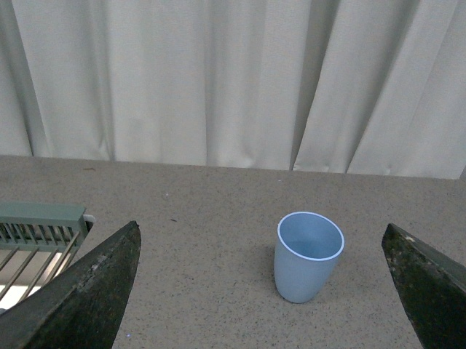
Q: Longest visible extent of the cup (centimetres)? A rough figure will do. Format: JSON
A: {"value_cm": 12}
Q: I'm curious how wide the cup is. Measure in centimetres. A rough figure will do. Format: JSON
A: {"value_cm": 7}
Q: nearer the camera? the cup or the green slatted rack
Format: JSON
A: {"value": "cup"}
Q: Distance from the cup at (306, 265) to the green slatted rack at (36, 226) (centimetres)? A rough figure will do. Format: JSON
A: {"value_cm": 45}
